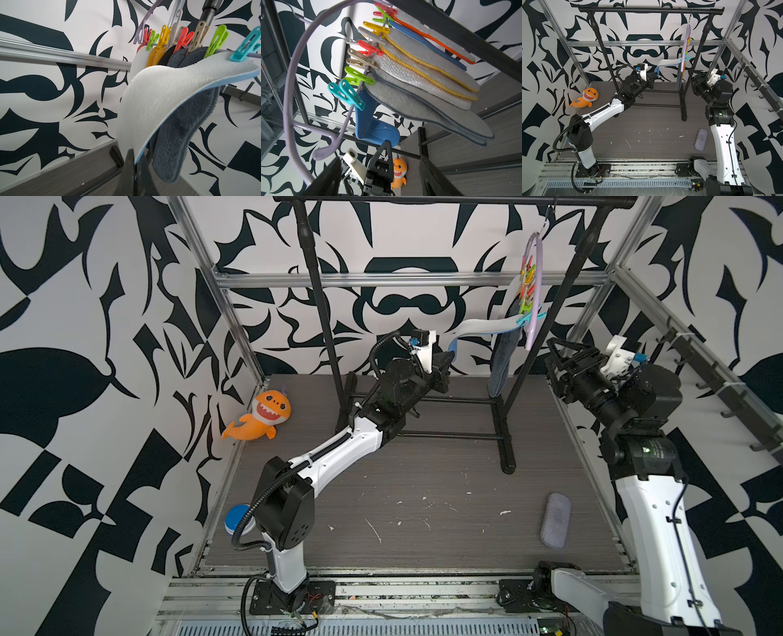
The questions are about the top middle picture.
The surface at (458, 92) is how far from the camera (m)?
0.225 m

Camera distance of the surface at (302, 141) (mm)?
742 mm

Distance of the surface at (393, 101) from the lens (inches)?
7.2 in

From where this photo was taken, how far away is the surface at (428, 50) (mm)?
229 mm

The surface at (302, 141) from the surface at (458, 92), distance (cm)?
98.3 cm

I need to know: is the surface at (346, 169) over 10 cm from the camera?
no

